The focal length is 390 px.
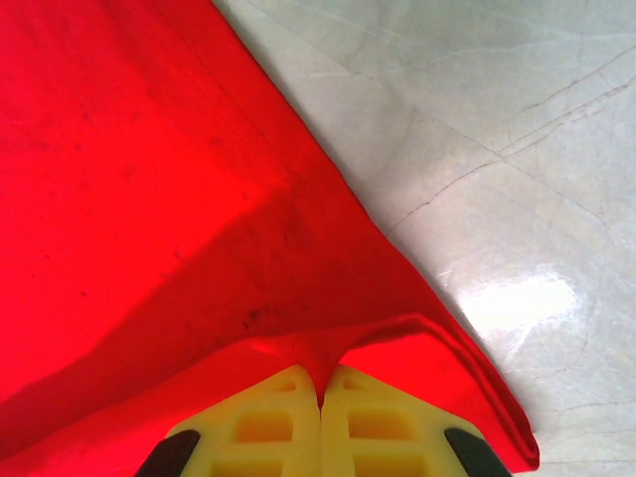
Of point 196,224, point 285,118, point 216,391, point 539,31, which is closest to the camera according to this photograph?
point 539,31

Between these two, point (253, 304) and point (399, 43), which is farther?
point (253, 304)

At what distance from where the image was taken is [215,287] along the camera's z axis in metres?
0.142

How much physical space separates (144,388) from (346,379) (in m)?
0.128

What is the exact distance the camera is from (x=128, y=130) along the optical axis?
0.416ft

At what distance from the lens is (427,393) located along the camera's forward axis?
13.2cm

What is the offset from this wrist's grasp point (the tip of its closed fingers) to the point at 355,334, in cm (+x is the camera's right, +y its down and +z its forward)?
(1.2, -0.4, 3.8)

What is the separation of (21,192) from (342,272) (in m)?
0.124

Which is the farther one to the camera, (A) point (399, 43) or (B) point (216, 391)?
(B) point (216, 391)

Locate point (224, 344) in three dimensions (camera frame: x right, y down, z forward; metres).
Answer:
(-0.035, 0.040, 0.151)

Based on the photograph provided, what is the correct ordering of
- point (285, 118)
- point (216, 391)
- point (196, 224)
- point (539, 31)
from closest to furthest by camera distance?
point (539, 31) < point (285, 118) < point (196, 224) < point (216, 391)

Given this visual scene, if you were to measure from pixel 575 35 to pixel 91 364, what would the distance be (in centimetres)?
20.9

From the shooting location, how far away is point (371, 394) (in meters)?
0.075

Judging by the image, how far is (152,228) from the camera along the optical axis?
0.140 meters

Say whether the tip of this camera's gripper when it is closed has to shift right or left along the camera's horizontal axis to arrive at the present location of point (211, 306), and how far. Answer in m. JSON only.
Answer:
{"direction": "left", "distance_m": 0.040}

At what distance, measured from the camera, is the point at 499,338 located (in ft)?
0.415

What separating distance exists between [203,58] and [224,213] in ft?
0.155

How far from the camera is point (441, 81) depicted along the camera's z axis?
0.322ft

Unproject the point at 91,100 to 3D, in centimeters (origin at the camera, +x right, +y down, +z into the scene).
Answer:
(-7.2, -4.5, 12.6)

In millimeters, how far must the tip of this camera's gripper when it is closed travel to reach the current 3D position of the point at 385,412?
26

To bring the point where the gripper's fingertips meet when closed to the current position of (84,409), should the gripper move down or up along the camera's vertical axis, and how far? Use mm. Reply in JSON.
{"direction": "down", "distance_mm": 49}

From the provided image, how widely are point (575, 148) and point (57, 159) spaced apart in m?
0.161

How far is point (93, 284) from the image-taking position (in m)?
0.157

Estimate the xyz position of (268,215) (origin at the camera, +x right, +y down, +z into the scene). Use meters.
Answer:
(-0.014, -0.008, 0.126)

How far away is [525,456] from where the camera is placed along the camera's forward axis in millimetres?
135

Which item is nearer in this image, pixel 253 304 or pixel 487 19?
pixel 487 19

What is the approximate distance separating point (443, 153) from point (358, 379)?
6.4 cm
